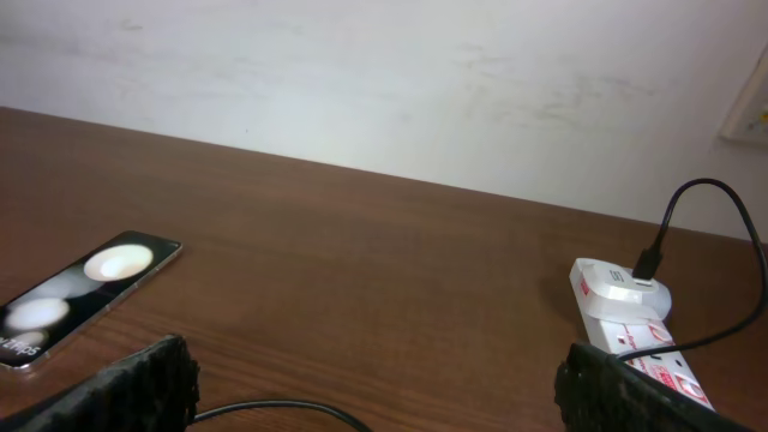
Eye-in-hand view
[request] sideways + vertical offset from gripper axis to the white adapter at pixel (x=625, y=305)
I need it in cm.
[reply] Move the gripper 20.6 centimeters to the right and 13.4 centimeters down.
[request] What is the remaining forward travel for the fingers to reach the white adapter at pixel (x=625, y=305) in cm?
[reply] Roughly 19.5 centimeters ahead of the tips.
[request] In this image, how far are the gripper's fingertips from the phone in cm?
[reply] Approximately 34.1 centimeters.
